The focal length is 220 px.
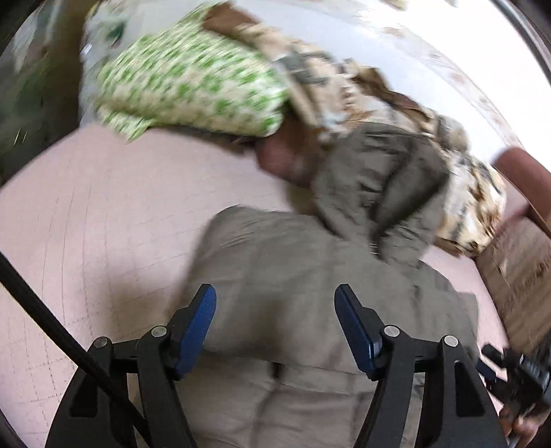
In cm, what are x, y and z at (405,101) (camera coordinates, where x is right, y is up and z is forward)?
(37.1, 35.4, 46.9)

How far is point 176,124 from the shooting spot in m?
0.479

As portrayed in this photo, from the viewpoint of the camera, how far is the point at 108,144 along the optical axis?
36.0cm

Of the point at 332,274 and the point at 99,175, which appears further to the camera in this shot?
the point at 99,175

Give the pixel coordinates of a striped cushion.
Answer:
[526,263]

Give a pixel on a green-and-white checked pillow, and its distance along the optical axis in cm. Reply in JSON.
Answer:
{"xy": [192, 82], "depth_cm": 33.7}

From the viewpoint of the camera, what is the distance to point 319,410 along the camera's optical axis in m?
0.137

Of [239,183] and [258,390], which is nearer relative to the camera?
[258,390]

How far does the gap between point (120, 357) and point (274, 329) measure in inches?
4.99

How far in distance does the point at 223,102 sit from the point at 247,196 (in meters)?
0.186

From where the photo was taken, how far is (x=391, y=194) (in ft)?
1.295

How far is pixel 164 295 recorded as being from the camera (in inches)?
8.22

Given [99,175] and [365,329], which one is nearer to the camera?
[365,329]

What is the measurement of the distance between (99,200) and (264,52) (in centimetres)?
41.4

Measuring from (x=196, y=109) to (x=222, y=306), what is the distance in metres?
0.377

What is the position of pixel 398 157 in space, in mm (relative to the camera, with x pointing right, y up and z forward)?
(237, 130, 359)

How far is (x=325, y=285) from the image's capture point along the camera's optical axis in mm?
204

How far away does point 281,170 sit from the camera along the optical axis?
0.502 meters

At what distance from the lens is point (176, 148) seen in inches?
16.45
